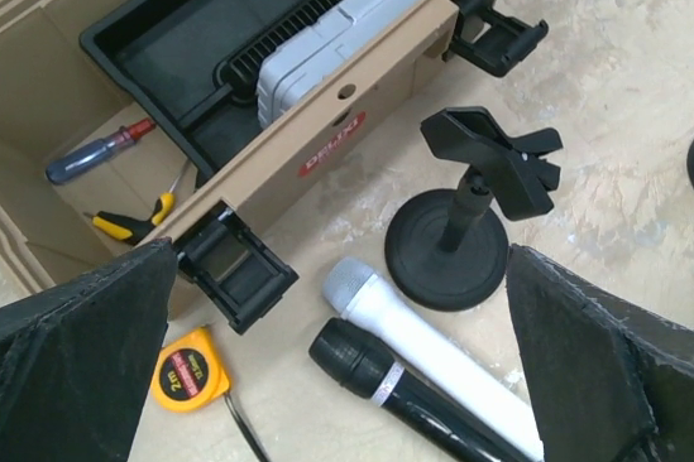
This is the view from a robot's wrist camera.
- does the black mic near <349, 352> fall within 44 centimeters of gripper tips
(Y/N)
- Y
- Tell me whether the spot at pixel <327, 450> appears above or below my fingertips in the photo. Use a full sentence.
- In the photo, the spot at pixel <327, 450> is below the fingertips.
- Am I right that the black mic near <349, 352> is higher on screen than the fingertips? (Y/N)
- N.
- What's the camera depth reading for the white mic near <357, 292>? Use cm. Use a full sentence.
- From where the picture was taken, the white mic near <357, 292> is about 42.6 centimeters away.
